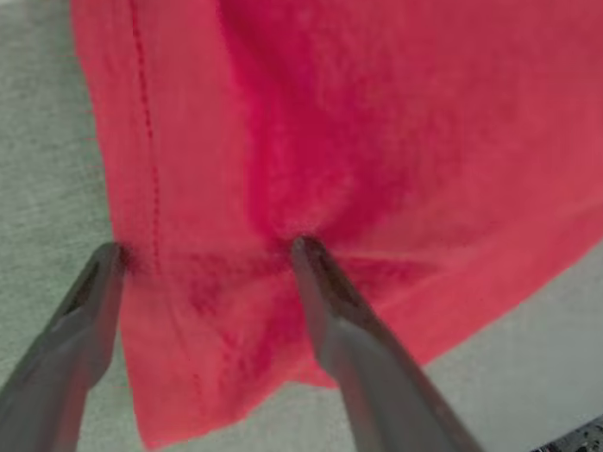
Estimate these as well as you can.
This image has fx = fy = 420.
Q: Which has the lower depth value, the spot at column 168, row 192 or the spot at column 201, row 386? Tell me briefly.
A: The closer one is the spot at column 168, row 192.
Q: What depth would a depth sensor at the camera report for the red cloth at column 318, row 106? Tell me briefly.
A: I'd estimate 10.8 centimeters.
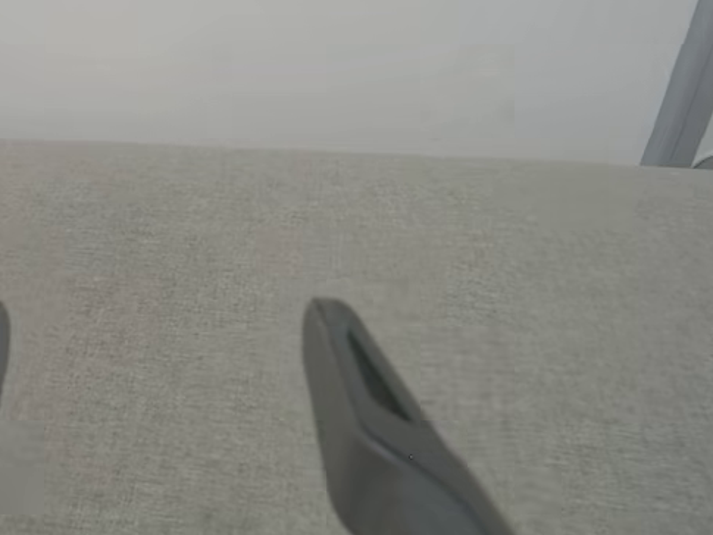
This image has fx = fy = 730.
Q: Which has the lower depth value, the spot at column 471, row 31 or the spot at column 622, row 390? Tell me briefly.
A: The closer one is the spot at column 622, row 390.
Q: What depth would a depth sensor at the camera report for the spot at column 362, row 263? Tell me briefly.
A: I'd estimate 33.8 centimeters.
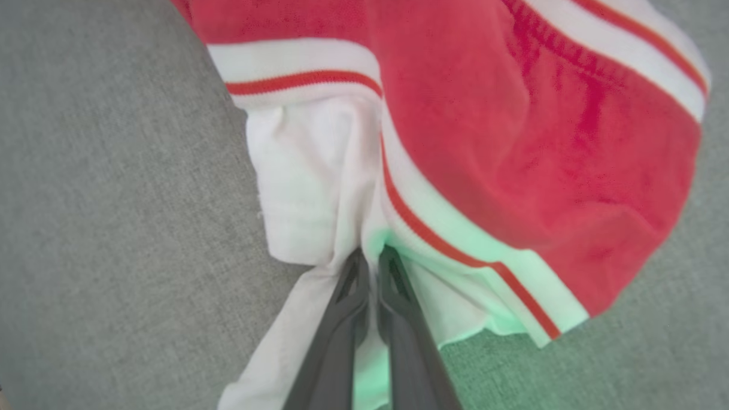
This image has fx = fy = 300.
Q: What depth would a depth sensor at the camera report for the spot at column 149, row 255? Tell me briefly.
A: I'd estimate 10.3 centimeters.
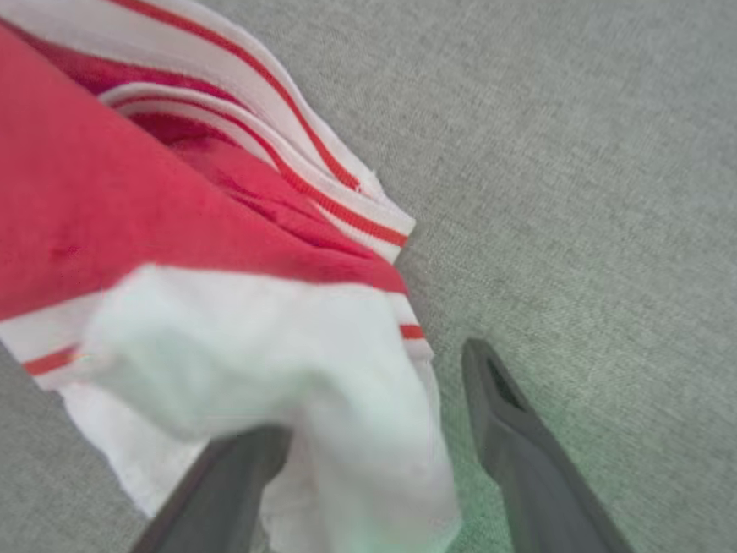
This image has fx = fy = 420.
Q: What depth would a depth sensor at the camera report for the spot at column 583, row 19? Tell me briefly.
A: I'd estimate 15.0 centimeters.
